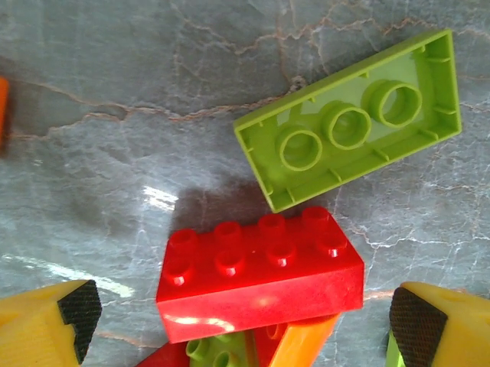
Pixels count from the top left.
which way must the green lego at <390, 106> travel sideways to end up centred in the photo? left
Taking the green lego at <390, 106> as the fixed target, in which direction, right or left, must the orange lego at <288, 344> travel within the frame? right
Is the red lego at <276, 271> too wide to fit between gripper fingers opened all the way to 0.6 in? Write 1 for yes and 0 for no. 1
